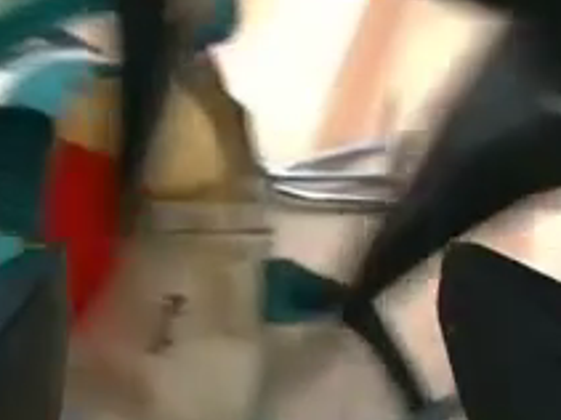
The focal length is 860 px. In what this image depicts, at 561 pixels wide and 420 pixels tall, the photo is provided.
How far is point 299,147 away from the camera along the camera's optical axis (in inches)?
13.92

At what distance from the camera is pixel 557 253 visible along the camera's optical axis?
0.31 m

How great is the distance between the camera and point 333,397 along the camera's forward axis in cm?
28.7

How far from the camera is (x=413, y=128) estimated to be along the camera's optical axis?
35.4 cm

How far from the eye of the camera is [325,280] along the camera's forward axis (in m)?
0.31

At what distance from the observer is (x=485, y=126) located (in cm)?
15.7

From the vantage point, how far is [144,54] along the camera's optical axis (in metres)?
0.15

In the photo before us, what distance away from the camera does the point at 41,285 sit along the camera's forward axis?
3.50 inches

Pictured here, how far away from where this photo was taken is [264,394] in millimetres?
288

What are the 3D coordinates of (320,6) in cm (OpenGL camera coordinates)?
(1.8, 9.7, -40.8)

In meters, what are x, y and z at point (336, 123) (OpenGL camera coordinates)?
(0.022, 0.036, -0.360)

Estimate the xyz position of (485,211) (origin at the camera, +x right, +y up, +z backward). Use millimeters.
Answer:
(36, 0, -159)
